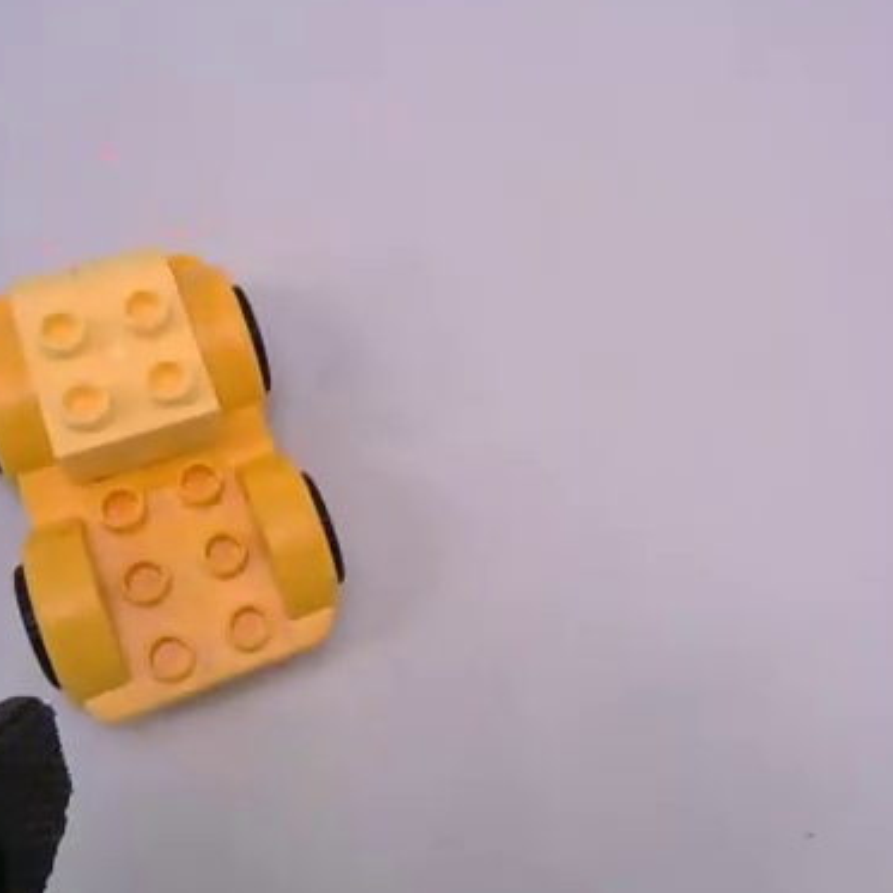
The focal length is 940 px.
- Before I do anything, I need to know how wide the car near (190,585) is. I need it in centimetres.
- 5.1 cm.
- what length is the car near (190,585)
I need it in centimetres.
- 8.8 cm.
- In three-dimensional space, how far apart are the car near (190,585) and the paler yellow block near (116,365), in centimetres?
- 4.6 cm.
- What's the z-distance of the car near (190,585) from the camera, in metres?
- 0.189 m.
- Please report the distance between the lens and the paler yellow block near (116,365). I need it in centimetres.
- 18.3 cm.
